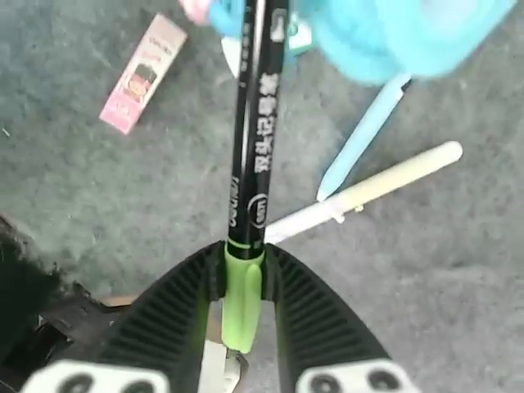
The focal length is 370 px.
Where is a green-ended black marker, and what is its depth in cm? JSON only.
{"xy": [250, 147], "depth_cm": 10.5}
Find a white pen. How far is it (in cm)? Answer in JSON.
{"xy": [385, 180], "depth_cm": 21.5}
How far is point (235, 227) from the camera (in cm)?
11.8
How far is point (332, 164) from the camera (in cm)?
21.3
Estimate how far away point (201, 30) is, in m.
0.19
